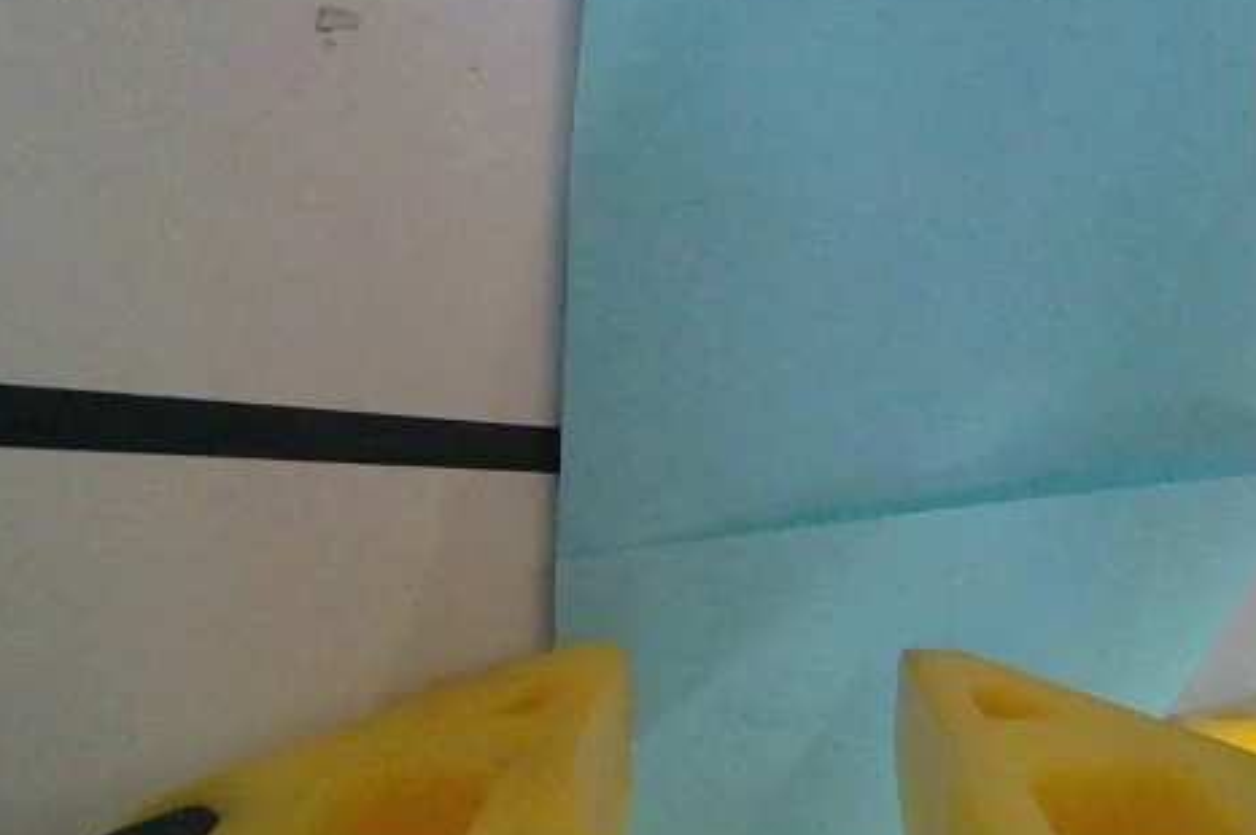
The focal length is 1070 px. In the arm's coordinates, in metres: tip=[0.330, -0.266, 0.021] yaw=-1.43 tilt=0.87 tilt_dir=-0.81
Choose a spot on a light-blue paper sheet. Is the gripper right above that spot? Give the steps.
Light-blue paper sheet: at (928, 356)
Spot straight below the gripper: (663, 663)
Error right in the image ~ 0.040 m
Error up in the image ~ 0.028 m
Image right, in the arm's axes = (cos(yaw), sin(yaw)) = (cos(-1.43), sin(-1.43)) = (0.140, -0.990)
Image up, in the arm's axes = (-sin(yaw), cos(yaw)) = (0.990, 0.140)
Move = error right * image right + error up * image up = 0.040 * (0.140, -0.990) + 0.028 * (0.990, 0.140) = (0.033, -0.036) m
Target = tip + move = (0.330, -0.266) + (0.033, -0.036) = (0.363, -0.302) m
Distance to move = sqrt(0.033**2 + (-0.036)**2) = 0.049 m
Lined up (within 0.02 m)? 0.049 >= 0.02, so no
